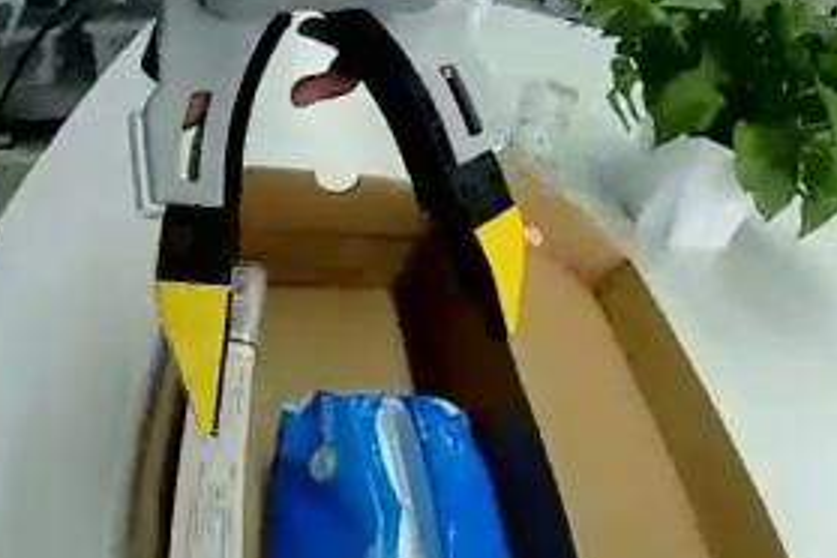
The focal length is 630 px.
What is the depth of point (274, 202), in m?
0.378
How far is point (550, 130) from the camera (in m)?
0.694
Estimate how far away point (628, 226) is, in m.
0.640
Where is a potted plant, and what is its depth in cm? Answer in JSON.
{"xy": [757, 94], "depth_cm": 48.8}
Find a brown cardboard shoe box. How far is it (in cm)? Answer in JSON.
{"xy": [637, 526], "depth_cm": 30.0}
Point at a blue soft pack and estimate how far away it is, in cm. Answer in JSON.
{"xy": [385, 520], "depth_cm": 24.3}
